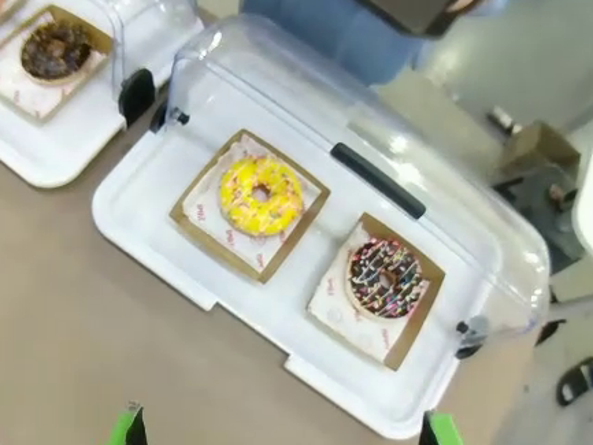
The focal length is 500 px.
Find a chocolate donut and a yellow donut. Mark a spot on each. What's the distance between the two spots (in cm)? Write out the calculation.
Chocolate donut: at (384, 280), depth ≈ 56.7 cm
Yellow donut: at (249, 178), depth ≈ 54.5 cm
Gap across the image ≈ 19.2 cm
Depth gap = 56.7 − 54.5 = 2.2 cm
Total distance = √(gap across the image² + depth gap²) = √(19.2² + 2.2²) = 19.3 cm
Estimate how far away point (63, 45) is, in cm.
53.8
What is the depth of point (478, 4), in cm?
50.3
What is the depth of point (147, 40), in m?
0.44
